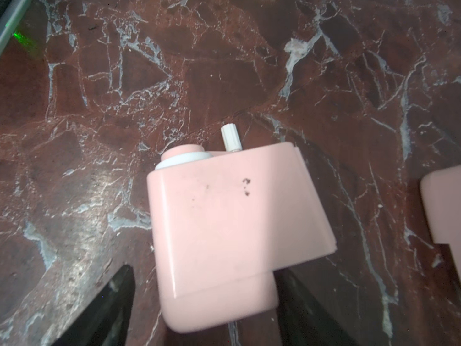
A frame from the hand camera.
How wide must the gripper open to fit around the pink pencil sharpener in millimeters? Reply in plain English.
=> About 76 mm across.
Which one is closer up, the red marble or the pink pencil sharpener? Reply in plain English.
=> The pink pencil sharpener, I think.
